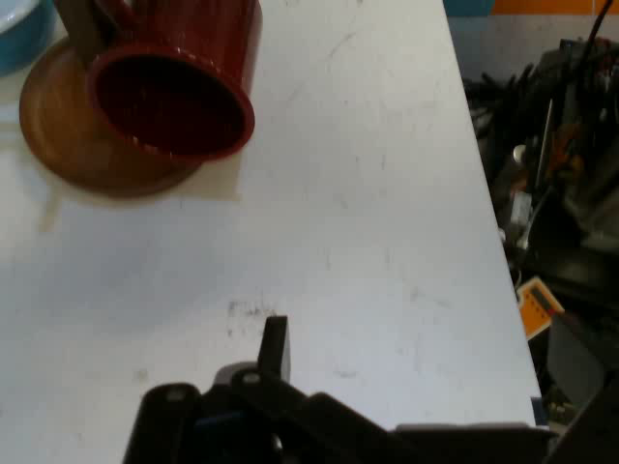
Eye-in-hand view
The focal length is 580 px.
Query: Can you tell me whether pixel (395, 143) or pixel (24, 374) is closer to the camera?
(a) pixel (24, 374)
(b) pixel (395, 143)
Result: (a)
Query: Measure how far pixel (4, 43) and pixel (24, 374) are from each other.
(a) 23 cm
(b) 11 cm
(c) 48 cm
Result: (a)
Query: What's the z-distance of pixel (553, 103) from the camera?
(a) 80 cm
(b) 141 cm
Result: (a)
